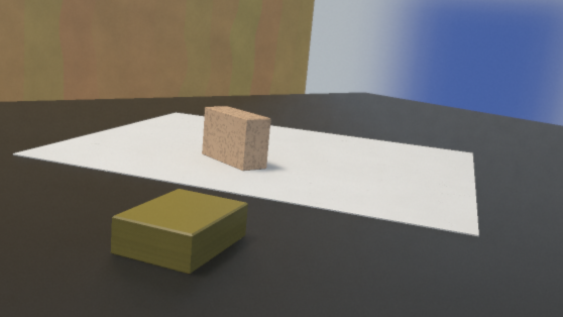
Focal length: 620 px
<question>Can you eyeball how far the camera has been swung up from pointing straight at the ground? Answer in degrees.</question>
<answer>About 78°.</answer>
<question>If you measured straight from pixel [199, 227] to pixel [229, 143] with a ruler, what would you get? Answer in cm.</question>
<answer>About 20.8 centimetres.</answer>
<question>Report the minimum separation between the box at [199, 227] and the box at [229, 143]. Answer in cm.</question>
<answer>About 13.3 centimetres.</answer>
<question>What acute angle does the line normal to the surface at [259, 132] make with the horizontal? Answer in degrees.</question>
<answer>About 0°.</answer>
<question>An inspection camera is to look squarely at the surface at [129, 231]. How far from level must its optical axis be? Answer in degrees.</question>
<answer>About 0°.</answer>
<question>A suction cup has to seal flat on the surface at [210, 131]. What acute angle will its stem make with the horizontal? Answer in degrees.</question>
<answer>About 0°.</answer>
